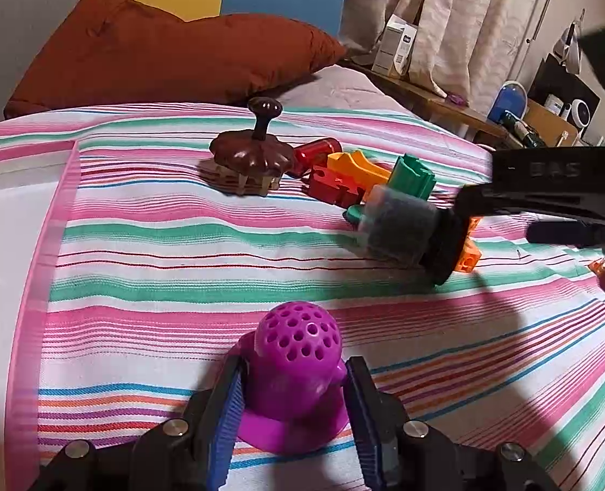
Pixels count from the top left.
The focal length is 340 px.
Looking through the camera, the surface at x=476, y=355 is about 0.165 m away.
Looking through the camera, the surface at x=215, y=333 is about 0.133 m away.
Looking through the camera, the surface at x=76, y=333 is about 0.110 m away.
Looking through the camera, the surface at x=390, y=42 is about 0.976 m away.
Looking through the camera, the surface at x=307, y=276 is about 0.179 m away.
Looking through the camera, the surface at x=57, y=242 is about 0.136 m away.
